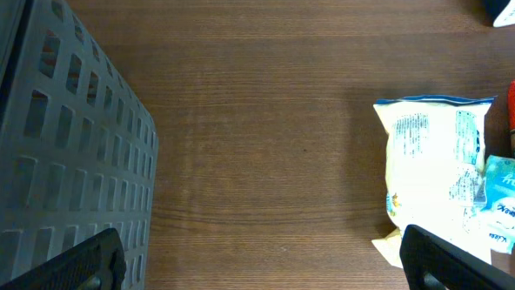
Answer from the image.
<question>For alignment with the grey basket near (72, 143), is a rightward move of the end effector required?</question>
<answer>no</answer>
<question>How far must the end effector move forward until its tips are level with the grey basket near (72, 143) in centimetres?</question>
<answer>approximately 8.5 centimeters</answer>
